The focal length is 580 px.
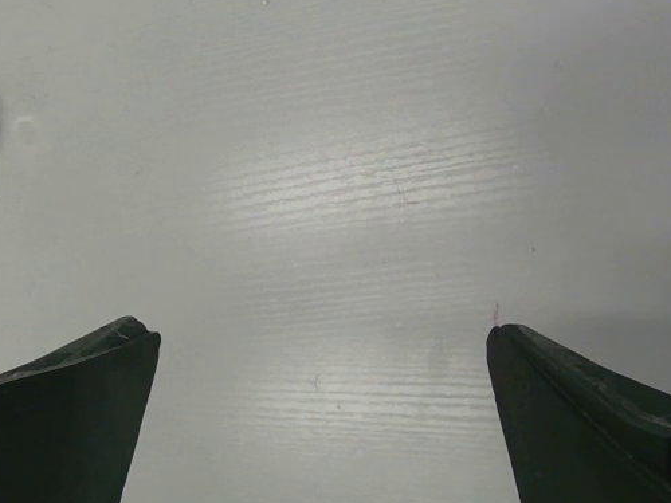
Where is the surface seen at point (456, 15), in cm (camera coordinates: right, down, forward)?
(5.5, -10.7, 26.3)

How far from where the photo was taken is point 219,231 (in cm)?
30.7

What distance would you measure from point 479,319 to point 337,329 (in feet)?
0.227

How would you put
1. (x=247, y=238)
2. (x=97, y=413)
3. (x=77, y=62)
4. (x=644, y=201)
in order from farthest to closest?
(x=77, y=62), (x=247, y=238), (x=644, y=201), (x=97, y=413)

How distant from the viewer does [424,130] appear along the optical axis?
27.0 cm

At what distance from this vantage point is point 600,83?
0.805 ft

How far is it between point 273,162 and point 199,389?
5.11 inches

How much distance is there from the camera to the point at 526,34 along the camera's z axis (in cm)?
25.4

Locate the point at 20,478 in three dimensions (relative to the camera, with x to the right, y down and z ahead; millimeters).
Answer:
(-47, 34, 84)

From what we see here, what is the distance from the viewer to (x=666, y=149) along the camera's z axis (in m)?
0.238

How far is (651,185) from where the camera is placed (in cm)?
24.1

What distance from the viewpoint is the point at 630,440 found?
0.263 ft

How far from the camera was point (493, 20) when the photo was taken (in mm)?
258

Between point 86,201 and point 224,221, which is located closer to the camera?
point 224,221

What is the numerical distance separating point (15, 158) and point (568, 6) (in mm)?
318

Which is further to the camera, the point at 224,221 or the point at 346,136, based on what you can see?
the point at 224,221

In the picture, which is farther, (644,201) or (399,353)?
(399,353)

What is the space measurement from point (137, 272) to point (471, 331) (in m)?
0.186

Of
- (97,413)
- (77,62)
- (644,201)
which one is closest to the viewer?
(97,413)

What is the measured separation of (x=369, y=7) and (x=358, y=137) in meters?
0.062

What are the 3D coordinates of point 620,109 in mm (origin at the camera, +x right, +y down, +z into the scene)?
(120, -60, 243)

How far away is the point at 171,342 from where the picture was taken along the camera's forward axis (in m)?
0.320

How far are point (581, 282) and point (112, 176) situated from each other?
0.830ft
